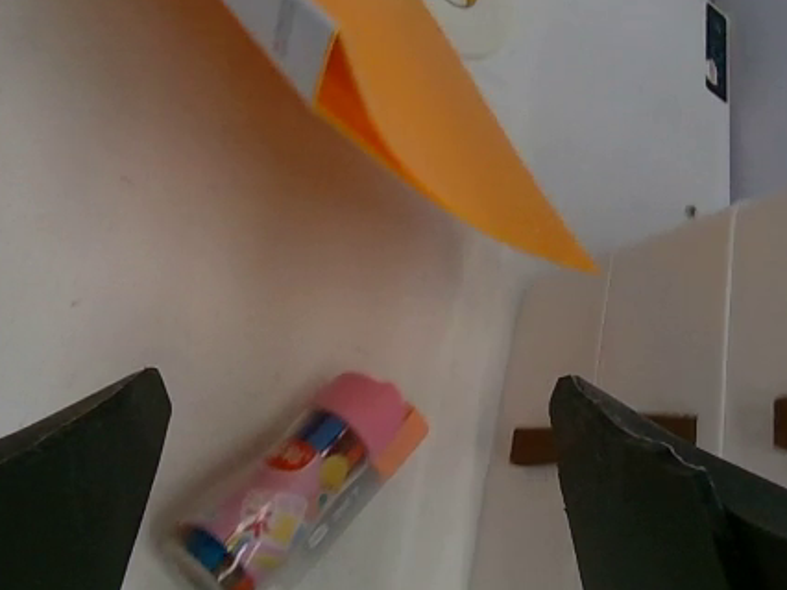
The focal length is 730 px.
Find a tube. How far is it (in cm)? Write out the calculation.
Location: (303, 492)
Opposite edges: (196, 585), (400, 394)
Apparent size = √((400 − 196)² + (585 − 394)²) = 279 px
True size ≈ 12.9 cm
Distance from the camera = focal length × true size ÷ apparent size = 730 × 12.9 ÷ 279 = 33.8 cm
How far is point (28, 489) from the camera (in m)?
0.09
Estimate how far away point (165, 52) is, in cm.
37.9
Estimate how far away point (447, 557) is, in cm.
40.6
